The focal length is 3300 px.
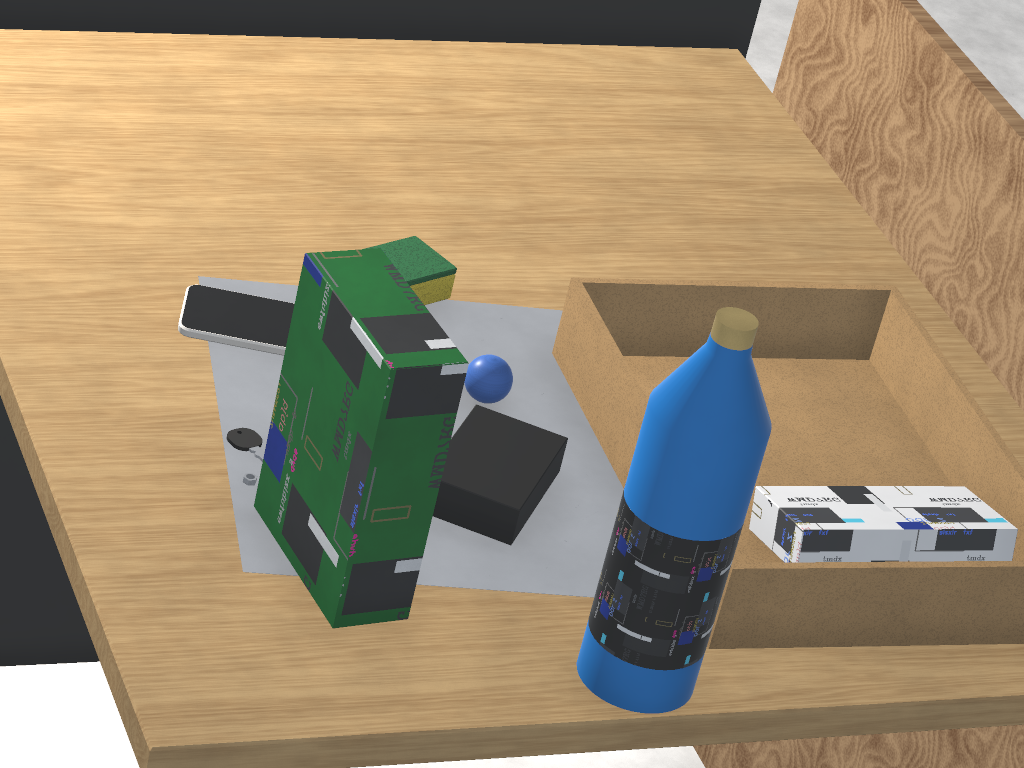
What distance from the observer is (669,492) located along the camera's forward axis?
227.9cm

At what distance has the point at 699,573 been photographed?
231.4 centimetres

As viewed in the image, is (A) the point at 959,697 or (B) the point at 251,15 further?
(B) the point at 251,15

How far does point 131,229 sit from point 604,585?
65.1 cm

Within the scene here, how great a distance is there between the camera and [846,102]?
3273mm

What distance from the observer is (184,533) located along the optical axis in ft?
8.02

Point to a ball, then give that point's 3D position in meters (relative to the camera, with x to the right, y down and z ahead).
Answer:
(488, 379), at (-0.019, -0.004, 2.656)

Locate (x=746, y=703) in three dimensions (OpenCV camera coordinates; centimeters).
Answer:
(17.2, 23.4, 241.2)

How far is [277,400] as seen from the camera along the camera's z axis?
7.993 ft

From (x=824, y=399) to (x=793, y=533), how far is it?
292mm

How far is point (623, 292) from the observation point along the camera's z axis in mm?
2746

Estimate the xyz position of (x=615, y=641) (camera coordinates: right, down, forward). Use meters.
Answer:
(0.074, 0.184, 2.353)

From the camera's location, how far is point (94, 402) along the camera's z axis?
2566 millimetres

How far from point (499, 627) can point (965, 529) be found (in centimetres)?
38.9

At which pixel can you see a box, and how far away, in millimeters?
[879, 524], 2541 millimeters

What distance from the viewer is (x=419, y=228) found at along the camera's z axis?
9.520 feet

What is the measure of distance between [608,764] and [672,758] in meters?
0.08

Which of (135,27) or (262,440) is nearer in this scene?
(262,440)
